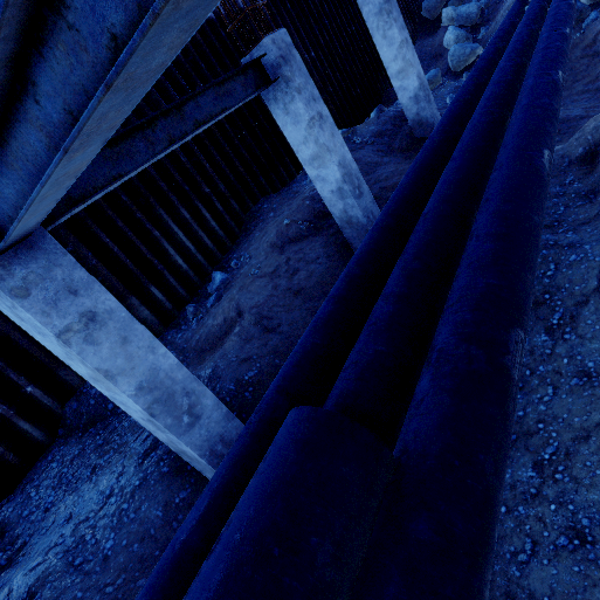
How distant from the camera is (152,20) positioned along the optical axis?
109 centimetres

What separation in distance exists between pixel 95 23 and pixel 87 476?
6478 millimetres

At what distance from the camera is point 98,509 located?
509 centimetres

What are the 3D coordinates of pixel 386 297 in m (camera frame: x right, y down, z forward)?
(0.88, -0.01, 3.78)

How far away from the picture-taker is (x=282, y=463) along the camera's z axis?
1813 millimetres

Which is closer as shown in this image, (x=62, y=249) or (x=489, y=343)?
(x=489, y=343)

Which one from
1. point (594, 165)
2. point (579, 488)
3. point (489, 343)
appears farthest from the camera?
point (594, 165)

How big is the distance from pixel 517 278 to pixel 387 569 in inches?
97.3

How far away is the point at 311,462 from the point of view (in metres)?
1.77

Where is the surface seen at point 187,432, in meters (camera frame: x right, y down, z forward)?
(-1.20, 1.42, 3.94)

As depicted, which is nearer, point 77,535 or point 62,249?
point 62,249

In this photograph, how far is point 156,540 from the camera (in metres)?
4.51

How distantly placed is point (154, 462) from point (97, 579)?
4.73 feet

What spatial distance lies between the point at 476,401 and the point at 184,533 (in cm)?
235

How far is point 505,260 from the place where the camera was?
3267mm

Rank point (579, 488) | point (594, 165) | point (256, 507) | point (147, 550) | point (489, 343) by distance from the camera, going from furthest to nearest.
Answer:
point (594, 165) > point (147, 550) > point (579, 488) > point (489, 343) > point (256, 507)

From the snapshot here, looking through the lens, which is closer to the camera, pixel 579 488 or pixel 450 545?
pixel 450 545

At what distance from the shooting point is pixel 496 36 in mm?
11961

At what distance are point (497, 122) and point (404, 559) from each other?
6.96 metres

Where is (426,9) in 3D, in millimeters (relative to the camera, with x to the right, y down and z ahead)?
(7062, -16047, 21865)

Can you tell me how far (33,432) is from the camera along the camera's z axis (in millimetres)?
6567

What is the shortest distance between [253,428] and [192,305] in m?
5.39

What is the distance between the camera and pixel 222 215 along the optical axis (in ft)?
33.8
